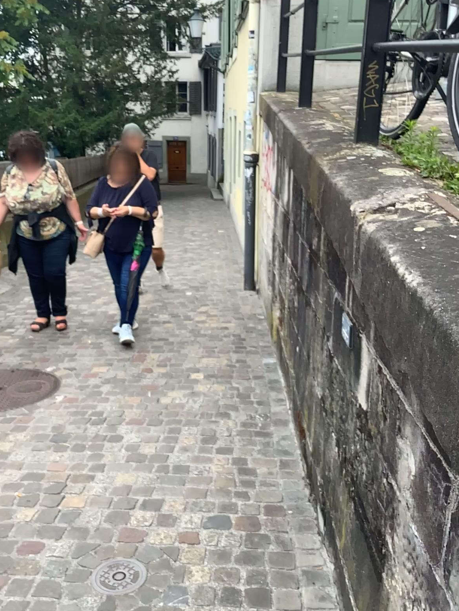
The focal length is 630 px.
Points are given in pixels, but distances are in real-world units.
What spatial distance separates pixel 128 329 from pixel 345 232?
3354 millimetres

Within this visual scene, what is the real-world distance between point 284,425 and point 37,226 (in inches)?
102

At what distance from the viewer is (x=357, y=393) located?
63.6 inches

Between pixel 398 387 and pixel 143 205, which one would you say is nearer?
pixel 398 387

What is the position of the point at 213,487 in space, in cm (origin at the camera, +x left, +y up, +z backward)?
(7, -78, -267)

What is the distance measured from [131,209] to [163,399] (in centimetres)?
159

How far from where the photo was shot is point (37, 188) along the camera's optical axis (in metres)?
4.68

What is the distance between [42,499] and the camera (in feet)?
8.43

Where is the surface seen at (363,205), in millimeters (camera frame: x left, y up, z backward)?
(-291, 217, -1382)

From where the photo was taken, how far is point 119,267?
4598 millimetres

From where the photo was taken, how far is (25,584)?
2059mm

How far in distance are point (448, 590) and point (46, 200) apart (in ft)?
13.8

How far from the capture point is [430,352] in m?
0.86

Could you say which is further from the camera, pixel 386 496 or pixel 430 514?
pixel 386 496

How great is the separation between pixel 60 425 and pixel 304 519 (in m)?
1.47

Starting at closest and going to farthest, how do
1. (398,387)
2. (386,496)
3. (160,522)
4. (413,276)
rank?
(413,276), (398,387), (386,496), (160,522)

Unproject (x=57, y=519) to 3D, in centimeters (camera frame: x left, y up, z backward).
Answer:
(67, -84, -243)

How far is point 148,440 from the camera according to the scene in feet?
10.2

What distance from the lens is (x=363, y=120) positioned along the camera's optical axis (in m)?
2.13

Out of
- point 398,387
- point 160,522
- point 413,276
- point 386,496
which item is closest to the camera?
point 413,276

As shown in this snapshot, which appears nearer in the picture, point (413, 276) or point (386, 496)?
point (413, 276)

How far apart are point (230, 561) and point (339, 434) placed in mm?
707

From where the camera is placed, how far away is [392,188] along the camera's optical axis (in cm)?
147
